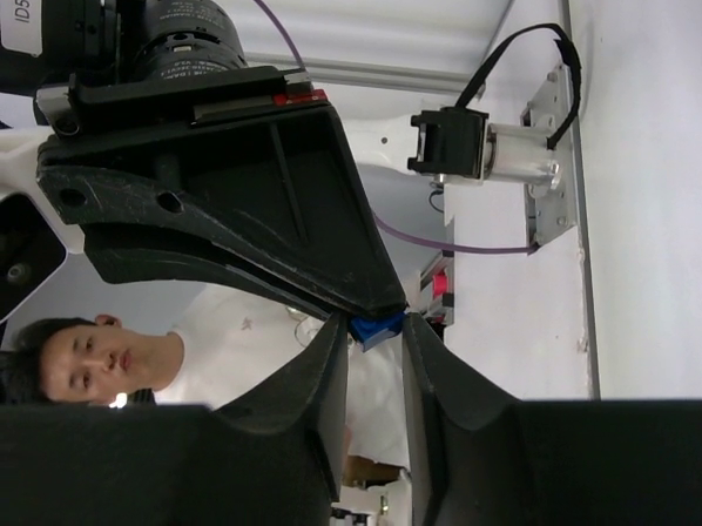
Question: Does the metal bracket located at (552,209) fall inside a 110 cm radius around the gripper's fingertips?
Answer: Yes

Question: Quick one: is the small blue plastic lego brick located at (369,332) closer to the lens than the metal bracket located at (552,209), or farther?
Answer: Closer

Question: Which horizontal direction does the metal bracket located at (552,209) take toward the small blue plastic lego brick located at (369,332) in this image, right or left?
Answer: Left

